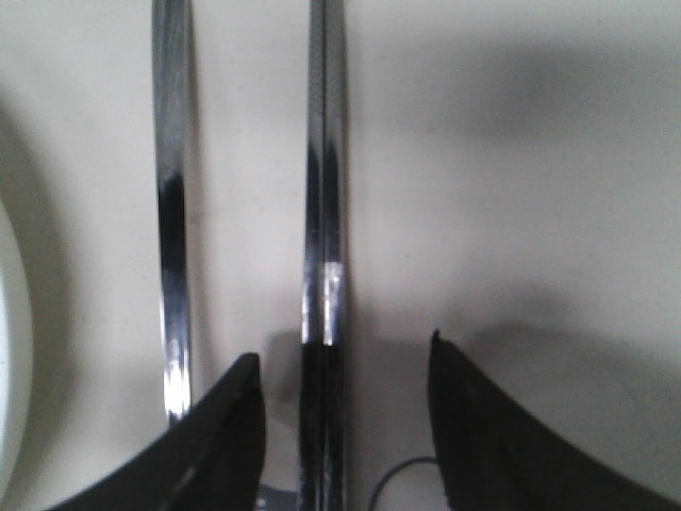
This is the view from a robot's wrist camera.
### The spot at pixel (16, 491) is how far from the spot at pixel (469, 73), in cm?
about 15.7 cm

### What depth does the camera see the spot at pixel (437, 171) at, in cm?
about 12.8 cm

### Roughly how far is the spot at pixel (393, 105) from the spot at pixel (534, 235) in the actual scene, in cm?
about 4.6 cm

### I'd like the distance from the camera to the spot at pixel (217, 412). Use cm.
about 8.7 cm

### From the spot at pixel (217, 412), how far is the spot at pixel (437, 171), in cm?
about 7.6 cm

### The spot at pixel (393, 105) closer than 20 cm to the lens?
yes

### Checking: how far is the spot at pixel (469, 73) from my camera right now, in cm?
about 12.7 cm

